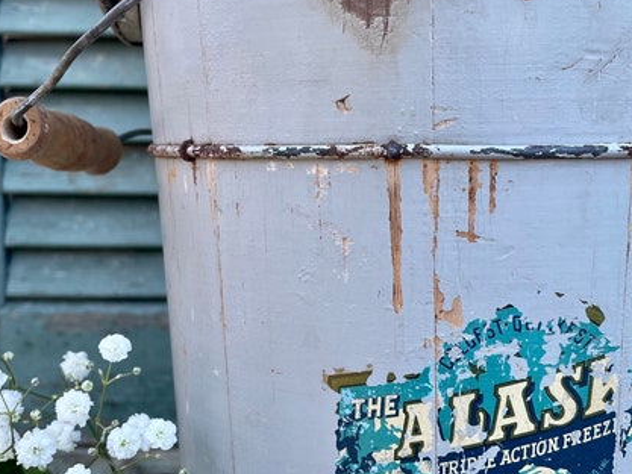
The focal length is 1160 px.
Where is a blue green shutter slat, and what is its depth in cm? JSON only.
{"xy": [85, 274], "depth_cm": 74.2}
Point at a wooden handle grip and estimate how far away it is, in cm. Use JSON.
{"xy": [53, 140], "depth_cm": 49.8}
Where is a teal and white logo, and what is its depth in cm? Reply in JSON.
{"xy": [505, 417], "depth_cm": 44.1}
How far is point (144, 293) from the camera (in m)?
0.74
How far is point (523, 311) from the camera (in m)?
0.44
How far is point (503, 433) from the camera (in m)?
0.44
